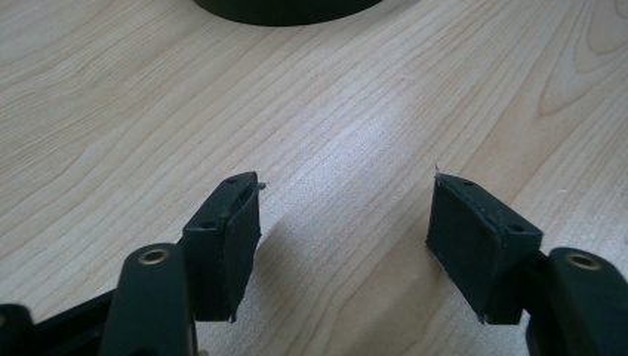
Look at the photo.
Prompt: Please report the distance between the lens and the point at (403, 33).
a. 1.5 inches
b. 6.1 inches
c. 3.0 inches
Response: b

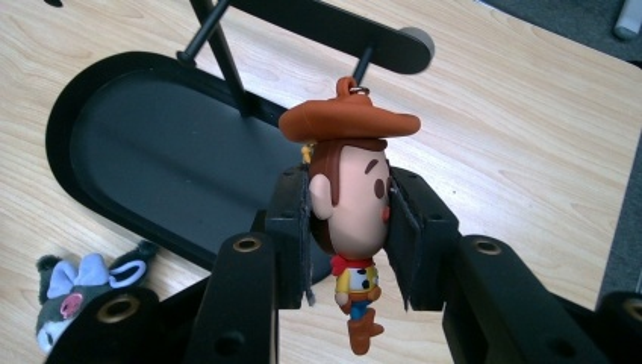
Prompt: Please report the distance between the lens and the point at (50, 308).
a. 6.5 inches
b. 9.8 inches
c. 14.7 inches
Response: b

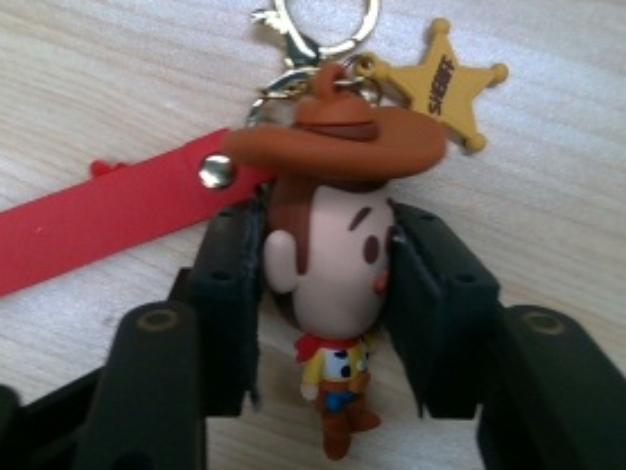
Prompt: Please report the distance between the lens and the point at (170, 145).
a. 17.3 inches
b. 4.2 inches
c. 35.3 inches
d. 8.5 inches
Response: b

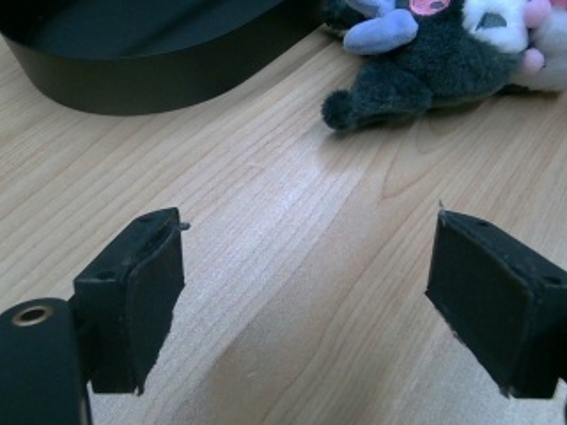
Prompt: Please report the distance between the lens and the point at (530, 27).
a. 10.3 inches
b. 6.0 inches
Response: b

